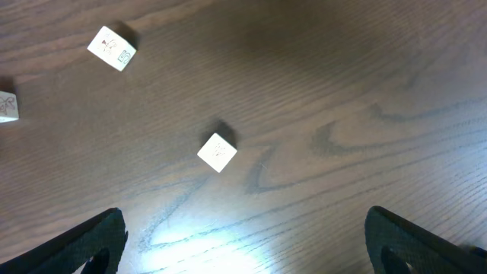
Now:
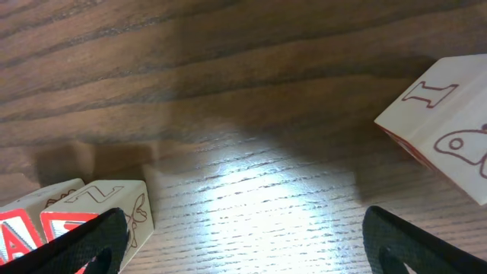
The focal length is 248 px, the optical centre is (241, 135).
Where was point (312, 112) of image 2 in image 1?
[81, 57]
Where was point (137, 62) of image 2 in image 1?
[13, 46]
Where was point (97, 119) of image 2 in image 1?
out of view
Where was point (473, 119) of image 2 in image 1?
[99, 41]
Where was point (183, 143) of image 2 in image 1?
[33, 75]
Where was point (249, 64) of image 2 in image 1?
[57, 43]
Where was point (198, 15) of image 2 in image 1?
[38, 29]
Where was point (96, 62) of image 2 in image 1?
out of view
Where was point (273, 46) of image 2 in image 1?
[65, 37]
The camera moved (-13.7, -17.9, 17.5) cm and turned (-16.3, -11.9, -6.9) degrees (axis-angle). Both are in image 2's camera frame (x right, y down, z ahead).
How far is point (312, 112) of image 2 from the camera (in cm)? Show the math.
Match in image 1: (81, 57)
Lens distortion: small
Without the rotation = (81, 57) rotated by (16.3, 11.9, 6.9) degrees = (144, -34)
Parallax in x = 144 - 312 = -168 px
Pixels from centre = 144 - 241 = -97 px
Depth = (focal length · move right - pixels from centre · move ahead) / parallax = (248 · (-13.7) - (-97) · 17.5) / (-168) = (-3397.6 - (-1697.5)) / (-168) = -1700.1 / (-168) = 10.1 cm
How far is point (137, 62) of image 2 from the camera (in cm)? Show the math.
Match in image 1: (13, 46)
Lens distortion: small
Without the rotation = (13, 46) rotated by (16.3, 11.9, 6.9) degrees = (83, -48)
Parallax in y = -48 - 62 = -110 px
Pixels from centre = -48 - 135 = -183 px
Depth = (focal length · move down - pixels from centre · move ahead) / parallax = (248 · (-17.9) - (-183) · 17.5) / (-110) = (-4439.2 - (-3202.5)) / (-110) = -1236.7 / (-110) = 11.2 cm
